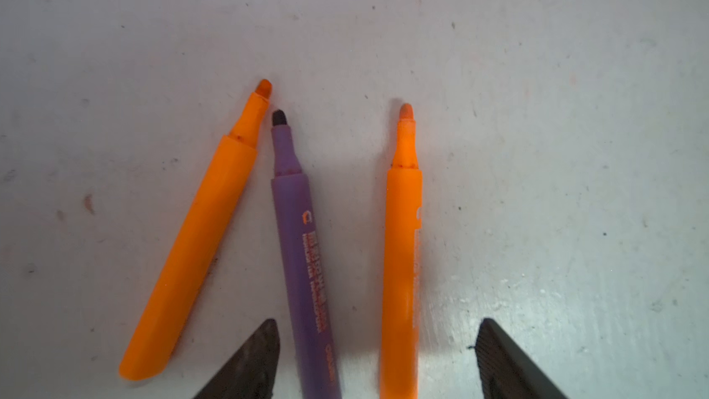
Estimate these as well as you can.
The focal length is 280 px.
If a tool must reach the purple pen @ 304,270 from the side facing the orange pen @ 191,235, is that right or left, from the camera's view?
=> left
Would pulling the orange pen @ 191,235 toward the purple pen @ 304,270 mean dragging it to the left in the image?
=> no
